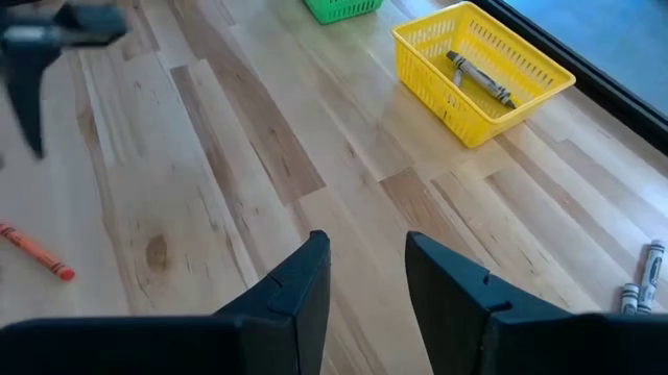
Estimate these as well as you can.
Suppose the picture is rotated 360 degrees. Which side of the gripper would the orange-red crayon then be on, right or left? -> Left.
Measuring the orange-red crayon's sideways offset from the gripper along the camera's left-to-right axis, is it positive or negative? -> Negative.
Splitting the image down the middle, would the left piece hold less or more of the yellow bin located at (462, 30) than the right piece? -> Less.
